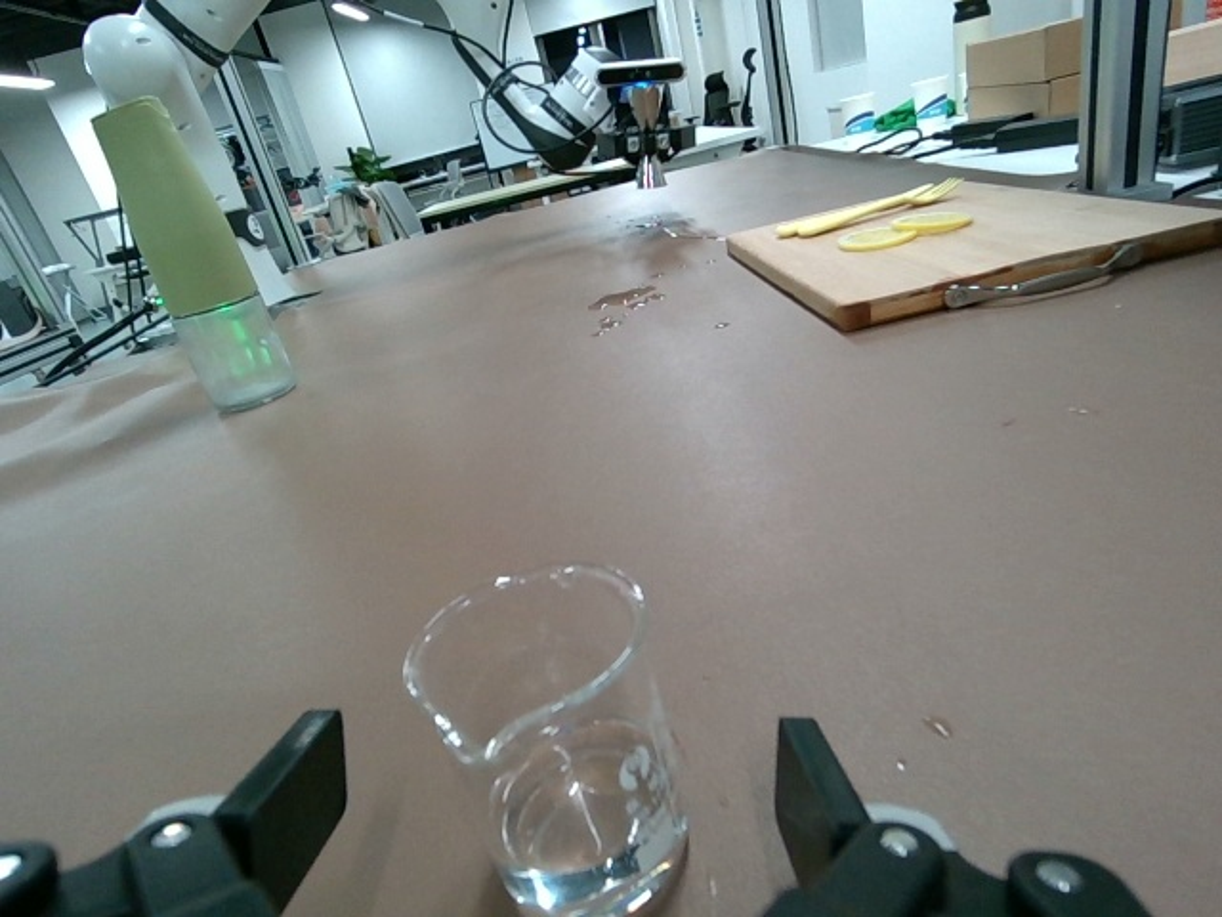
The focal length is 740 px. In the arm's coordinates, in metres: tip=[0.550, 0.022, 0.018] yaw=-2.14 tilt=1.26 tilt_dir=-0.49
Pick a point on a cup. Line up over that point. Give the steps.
Cup: pixel (527, 673)
Where the gripper would land: (567, 731)
Error right in the image: about -0.017 m
Error up in the image: about 0.037 m
Image right, in the arm's axes = (cos(yaw), sin(yaw)) = (cos(-2.14), sin(-2.14)) = (-0.539, -0.842)
Image up, in the arm's axes = (-sin(yaw), cos(yaw)) = (0.842, -0.539)
Move = error right * image right + error up * image up = -0.017 * (-0.539, -0.842) + 0.037 * (0.842, -0.539) = (0.040, -0.006) m
Goal = tip + move = (0.550, 0.022) + (0.040, -0.006) = (0.590, 0.016) m
Length of the move = sqrt(0.040^2 + (-0.006)^2) = 0.040 m
Lined up before moving (within 0.02 m)? 0.040 >= 0.02, so no
